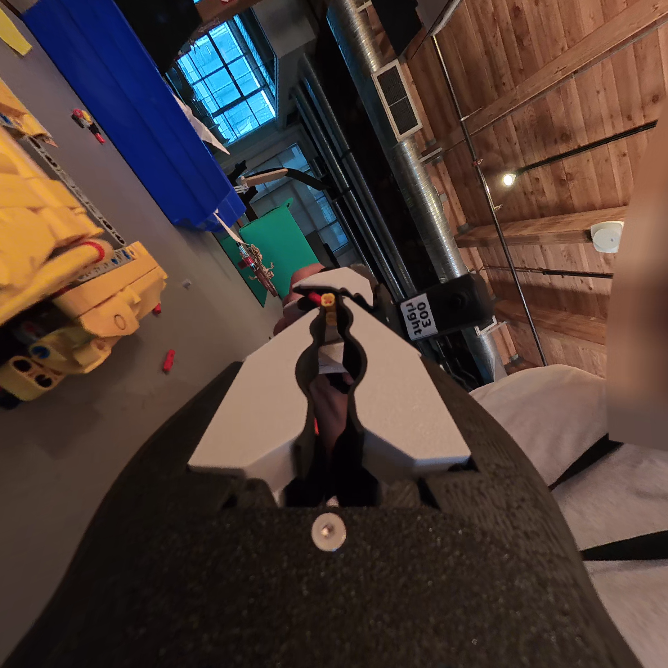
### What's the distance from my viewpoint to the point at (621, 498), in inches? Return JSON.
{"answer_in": 9.0}

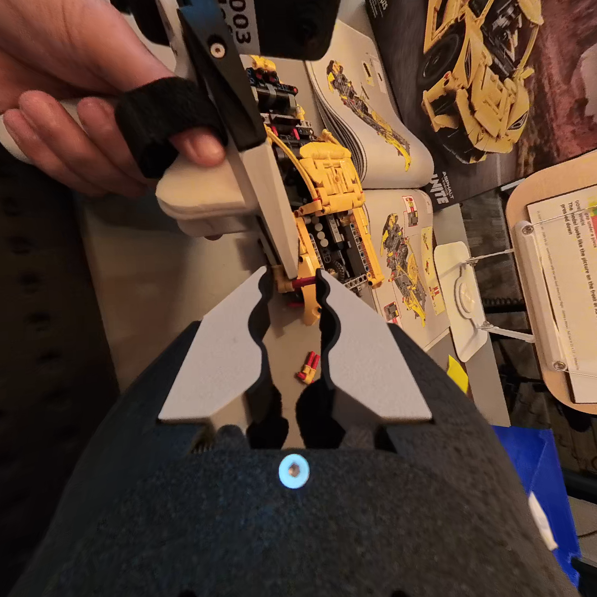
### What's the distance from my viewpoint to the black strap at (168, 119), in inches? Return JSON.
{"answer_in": 4.0}

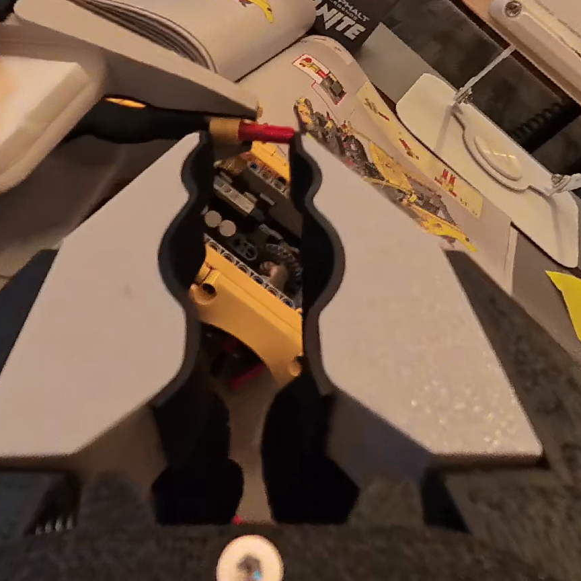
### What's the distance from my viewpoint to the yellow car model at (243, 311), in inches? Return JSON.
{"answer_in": 8.6}

